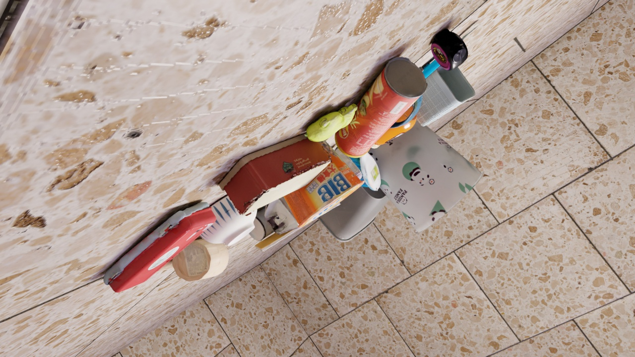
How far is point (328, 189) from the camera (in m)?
0.793
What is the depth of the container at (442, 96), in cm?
99.2
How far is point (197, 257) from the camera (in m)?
0.884
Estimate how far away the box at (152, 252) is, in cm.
69.6
